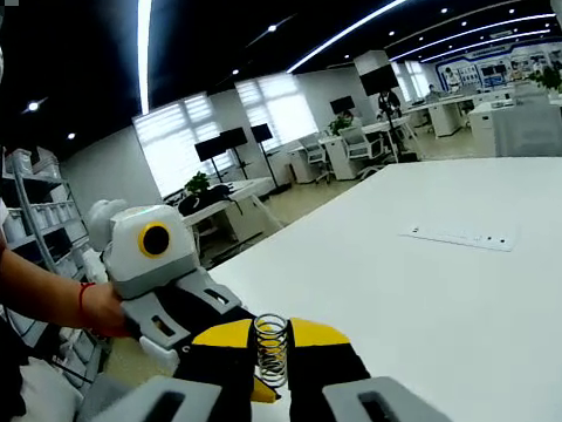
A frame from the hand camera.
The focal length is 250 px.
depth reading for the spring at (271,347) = 0.3 feet
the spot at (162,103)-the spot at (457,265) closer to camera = the spot at (457,265)
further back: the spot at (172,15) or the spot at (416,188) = the spot at (172,15)
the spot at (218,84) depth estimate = 15.4 feet
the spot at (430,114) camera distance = 14.9 feet
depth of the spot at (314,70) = 18.7 feet
